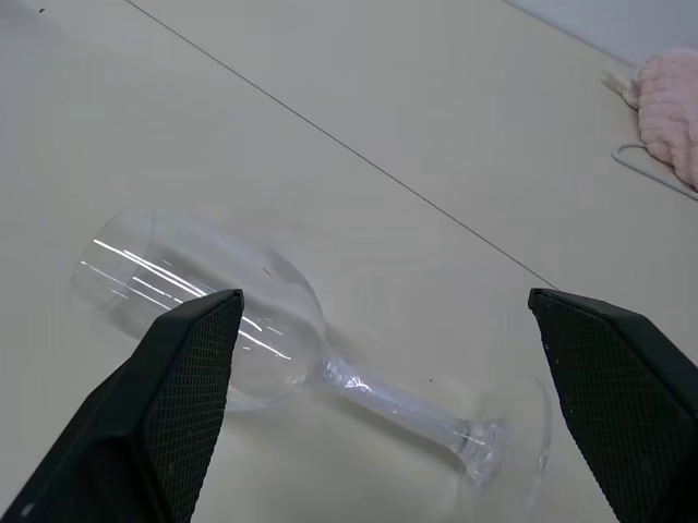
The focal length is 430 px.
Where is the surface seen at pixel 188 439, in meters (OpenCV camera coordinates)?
(-0.025, 0.029, 0.068)

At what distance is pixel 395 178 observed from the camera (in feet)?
1.03

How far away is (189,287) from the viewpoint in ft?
0.70

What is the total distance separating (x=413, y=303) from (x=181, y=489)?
0.639 feet

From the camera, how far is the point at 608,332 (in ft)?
0.24

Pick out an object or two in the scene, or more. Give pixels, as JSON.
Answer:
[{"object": "wine glass", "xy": [285, 338]}]

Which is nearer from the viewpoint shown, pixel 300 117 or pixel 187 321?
pixel 187 321

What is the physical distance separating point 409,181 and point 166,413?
275 millimetres

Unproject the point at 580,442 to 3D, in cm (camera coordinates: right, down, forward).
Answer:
(4.5, 3.5, 8.1)

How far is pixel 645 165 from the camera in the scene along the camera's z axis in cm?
40.8

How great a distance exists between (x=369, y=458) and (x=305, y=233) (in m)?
0.13

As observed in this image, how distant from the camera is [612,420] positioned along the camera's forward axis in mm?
72

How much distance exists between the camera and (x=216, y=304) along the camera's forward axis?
0.09 meters

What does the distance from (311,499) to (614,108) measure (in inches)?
19.56

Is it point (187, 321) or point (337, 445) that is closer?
point (187, 321)

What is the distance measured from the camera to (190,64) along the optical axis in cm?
33.8

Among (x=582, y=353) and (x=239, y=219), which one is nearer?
(x=582, y=353)

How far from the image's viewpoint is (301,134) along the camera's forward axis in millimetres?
317
